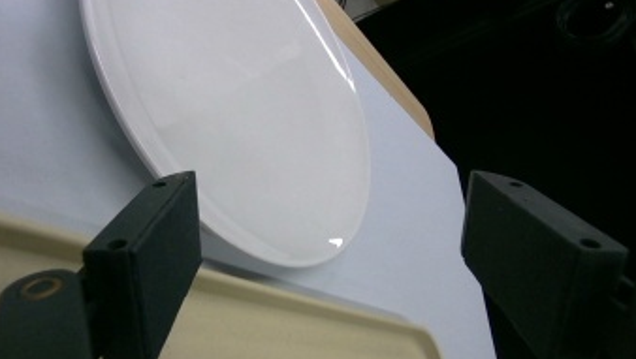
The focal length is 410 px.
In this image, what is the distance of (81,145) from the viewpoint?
0.13 meters

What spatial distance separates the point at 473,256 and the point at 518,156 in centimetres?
110.7

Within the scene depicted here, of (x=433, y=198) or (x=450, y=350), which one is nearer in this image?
(x=450, y=350)

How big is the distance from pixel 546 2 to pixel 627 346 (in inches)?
49.45

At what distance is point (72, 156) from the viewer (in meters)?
0.13

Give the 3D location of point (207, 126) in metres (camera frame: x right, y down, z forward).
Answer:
(-0.050, -0.024, 0.184)

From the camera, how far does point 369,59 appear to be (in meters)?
0.46

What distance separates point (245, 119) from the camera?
210 millimetres

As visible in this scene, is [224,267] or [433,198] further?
[433,198]

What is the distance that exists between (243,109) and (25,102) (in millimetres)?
103

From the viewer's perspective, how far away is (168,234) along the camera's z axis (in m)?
0.08

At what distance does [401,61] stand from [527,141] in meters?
0.44

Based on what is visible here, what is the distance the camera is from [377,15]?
4.067 ft

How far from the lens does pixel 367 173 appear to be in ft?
0.90

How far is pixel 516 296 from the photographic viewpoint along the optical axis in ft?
0.28

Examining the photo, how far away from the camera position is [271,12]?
26.0 centimetres

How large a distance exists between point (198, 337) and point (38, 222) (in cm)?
7.0

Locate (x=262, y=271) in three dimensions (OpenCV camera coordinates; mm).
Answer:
(-26, 43, 190)

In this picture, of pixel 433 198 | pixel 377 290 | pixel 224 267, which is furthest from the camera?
pixel 433 198

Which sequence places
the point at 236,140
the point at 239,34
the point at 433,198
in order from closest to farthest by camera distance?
the point at 236,140, the point at 239,34, the point at 433,198

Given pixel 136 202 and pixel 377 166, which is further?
pixel 377 166

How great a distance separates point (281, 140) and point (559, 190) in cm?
100.7

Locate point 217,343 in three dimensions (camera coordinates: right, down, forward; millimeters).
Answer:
(-38, 62, 155)
